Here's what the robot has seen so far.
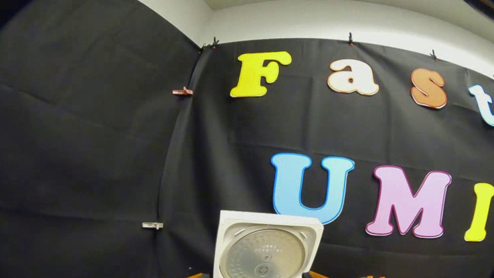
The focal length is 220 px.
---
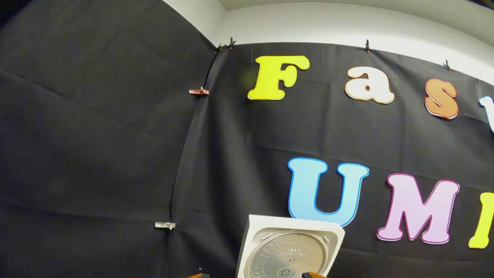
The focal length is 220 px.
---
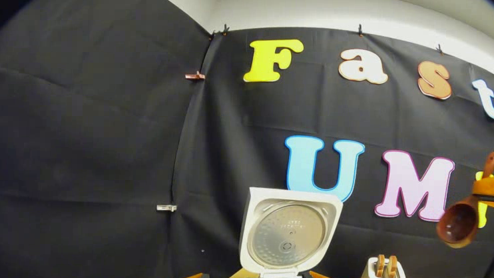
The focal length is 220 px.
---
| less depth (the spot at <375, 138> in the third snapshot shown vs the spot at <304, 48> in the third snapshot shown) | spot at <375, 138> in the third snapshot shown |
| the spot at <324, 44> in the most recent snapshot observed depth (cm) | 98.4 |
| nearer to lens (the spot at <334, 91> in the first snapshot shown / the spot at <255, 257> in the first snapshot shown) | spot at <255, 257> in the first snapshot shown |
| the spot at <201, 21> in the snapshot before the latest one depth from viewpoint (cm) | 129.7 |
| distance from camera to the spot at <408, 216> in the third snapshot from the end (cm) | 59.7 |
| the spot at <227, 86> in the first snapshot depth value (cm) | 109.7 |
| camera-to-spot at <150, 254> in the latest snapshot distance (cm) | 77.3 |
